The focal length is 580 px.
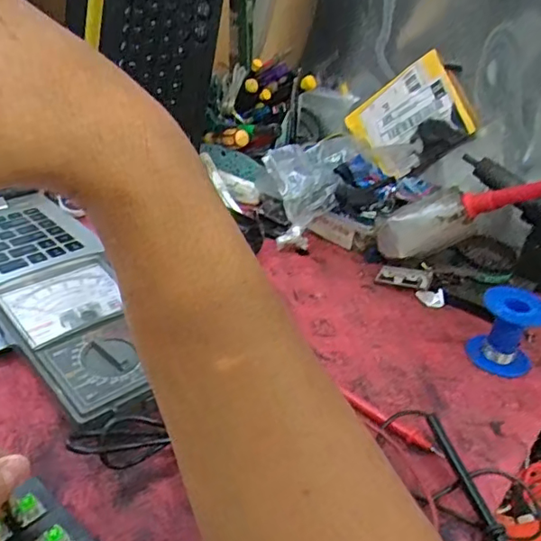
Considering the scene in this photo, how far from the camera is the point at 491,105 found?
2.050 feet

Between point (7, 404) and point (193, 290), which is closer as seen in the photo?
point (193, 290)

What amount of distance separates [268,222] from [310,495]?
0.48 metres

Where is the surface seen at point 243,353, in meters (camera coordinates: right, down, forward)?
(-0.009, 0.028, 0.194)

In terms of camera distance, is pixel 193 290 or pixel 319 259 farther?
pixel 319 259

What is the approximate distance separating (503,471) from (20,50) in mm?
392

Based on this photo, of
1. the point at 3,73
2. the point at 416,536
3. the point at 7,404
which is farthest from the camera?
the point at 7,404

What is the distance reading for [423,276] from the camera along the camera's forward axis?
574 mm

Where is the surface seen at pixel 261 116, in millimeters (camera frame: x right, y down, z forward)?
(-12, -196, 734)

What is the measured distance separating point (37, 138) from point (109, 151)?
0.02m

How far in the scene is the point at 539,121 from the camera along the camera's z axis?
65.6cm

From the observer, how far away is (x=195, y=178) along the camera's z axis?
7.04 inches

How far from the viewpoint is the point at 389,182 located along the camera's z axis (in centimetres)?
64.9

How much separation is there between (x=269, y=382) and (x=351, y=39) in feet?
2.13

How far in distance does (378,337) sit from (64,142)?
0.40 meters

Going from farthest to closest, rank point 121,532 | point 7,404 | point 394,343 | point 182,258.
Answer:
point 394,343, point 7,404, point 121,532, point 182,258

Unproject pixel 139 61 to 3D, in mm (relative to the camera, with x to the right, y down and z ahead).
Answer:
(-153, -244, 675)

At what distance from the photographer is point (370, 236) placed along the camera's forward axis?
24.88 inches

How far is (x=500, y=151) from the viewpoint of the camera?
0.62 meters

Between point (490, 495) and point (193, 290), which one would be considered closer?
point (193, 290)

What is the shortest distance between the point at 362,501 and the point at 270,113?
590 mm

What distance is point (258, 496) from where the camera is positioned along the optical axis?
8.09 inches

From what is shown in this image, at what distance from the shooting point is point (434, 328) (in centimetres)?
54.6
